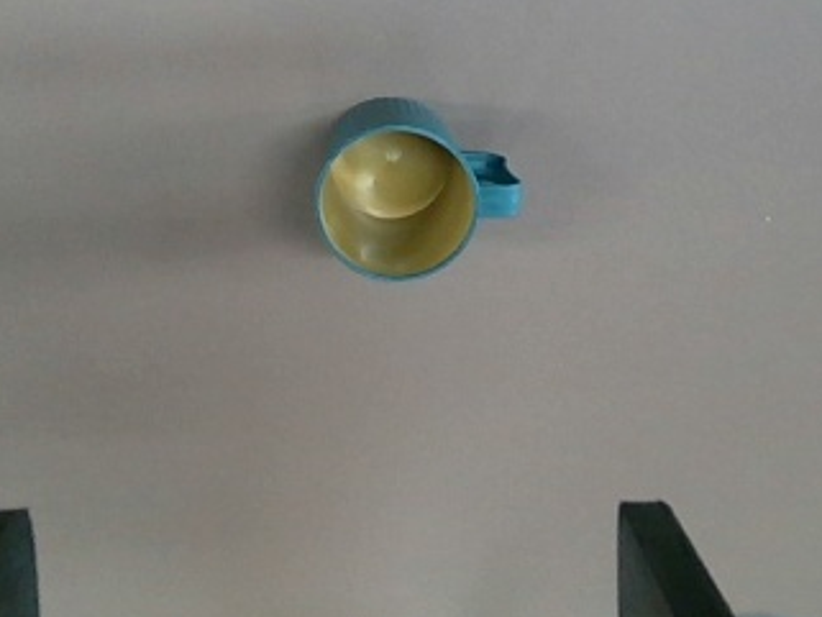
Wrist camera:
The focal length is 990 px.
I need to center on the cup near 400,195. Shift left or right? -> Should be right.
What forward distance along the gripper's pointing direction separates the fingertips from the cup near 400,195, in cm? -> About 41.7 centimetres.
